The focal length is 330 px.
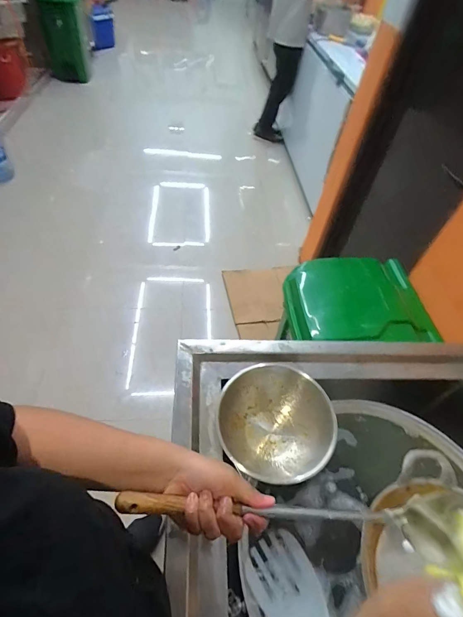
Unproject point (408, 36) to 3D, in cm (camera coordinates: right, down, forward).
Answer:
(57.5, -88.2, 107.1)

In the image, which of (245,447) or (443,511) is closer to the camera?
(443,511)

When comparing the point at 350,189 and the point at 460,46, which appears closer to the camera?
the point at 460,46

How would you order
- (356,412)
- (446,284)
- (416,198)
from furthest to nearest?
(416,198)
(446,284)
(356,412)

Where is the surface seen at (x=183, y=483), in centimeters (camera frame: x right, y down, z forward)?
(-5.2, 19.1, 36.3)

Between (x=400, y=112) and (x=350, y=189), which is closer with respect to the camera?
(x=400, y=112)

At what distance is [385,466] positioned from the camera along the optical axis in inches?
23.92

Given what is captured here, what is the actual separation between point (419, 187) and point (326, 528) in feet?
4.857

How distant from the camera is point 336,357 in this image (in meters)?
0.655

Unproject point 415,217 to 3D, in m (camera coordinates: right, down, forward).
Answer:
(0.869, -0.429, 1.561)

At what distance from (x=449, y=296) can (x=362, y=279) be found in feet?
0.818

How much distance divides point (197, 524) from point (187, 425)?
191mm

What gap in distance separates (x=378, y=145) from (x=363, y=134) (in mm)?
75

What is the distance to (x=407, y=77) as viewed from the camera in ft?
3.763

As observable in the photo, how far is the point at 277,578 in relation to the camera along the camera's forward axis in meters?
0.480

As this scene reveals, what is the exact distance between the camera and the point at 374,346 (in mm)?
663

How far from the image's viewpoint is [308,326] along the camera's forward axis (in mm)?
856

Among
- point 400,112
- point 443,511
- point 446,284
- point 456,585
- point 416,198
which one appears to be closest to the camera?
point 456,585

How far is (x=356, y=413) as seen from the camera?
65.5 centimetres

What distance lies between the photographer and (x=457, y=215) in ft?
2.775

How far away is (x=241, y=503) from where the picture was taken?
14.26 inches

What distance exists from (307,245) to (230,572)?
1635mm

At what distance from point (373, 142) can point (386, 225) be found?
17.15 inches
